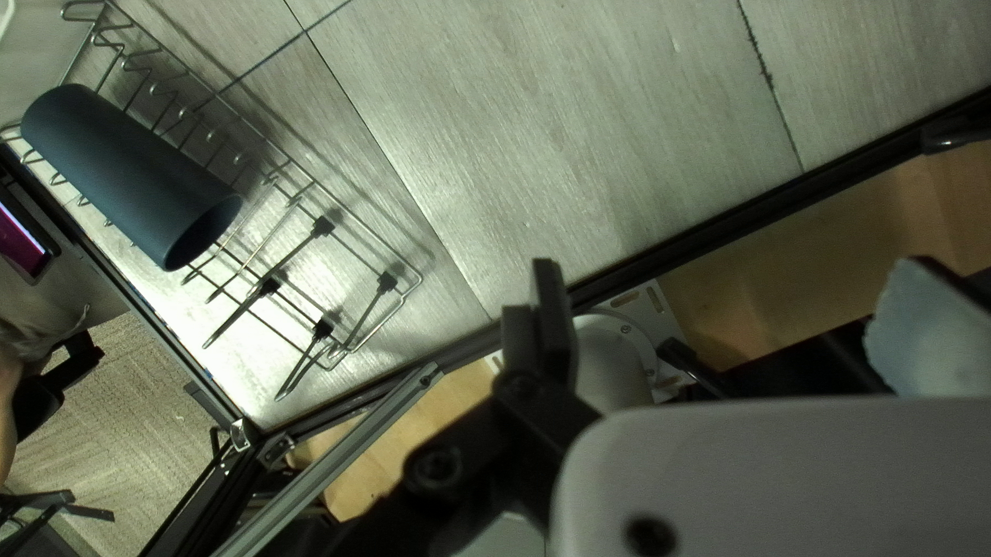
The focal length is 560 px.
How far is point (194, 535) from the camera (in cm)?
51.9
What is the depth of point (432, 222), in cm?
51.8
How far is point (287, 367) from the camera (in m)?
0.600
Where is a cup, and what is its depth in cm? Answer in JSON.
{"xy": [129, 175], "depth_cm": 42.9}
